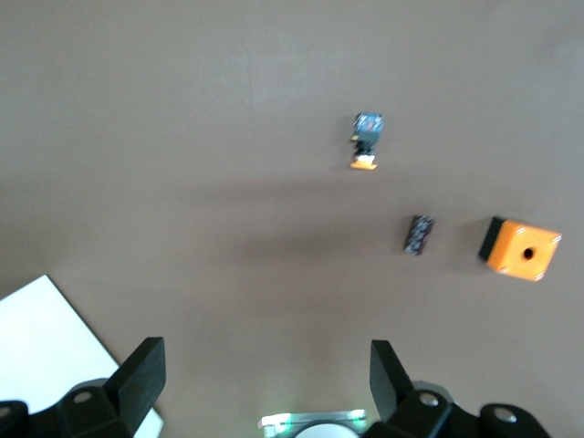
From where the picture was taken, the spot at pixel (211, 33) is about 50.1 cm away.
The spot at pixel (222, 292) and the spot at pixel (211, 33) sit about 40.7 cm from each other.
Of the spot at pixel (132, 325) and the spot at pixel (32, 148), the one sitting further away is the spot at pixel (132, 325).
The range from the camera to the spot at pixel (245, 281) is 60.6 cm.
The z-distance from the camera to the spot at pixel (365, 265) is 60.5 cm.
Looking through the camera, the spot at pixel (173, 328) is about 62.7 cm away.
